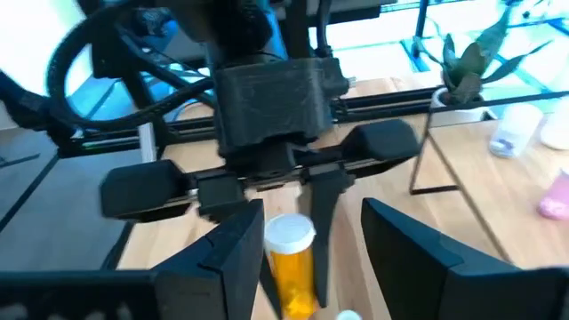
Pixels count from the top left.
forward end effector travel left to the orange bottle at pixel <291, 263>:
3.6cm
jaw alignment to the orange bottle at pixel <291, 263>:
1.0cm to the left, then 5.6cm down
